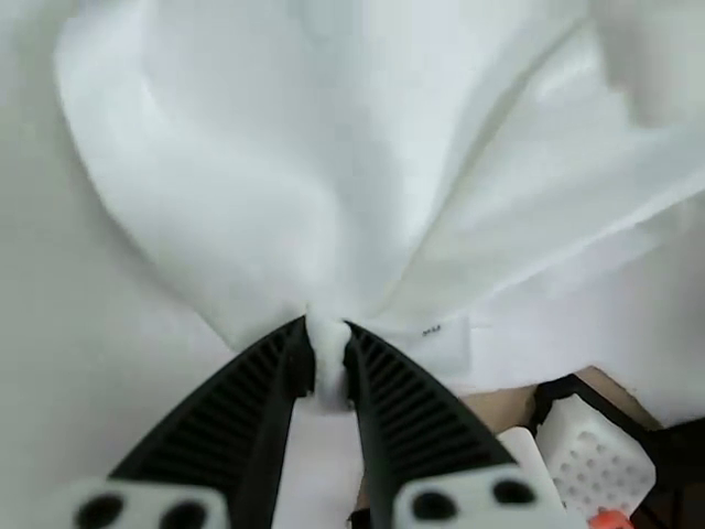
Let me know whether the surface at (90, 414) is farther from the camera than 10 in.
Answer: No.
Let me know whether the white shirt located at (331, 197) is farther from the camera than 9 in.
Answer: No.
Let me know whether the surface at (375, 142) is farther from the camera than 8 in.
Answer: No.
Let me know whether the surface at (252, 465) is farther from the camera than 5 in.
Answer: No.
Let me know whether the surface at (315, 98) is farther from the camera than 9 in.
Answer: No.
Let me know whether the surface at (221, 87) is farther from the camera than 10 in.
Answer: No.
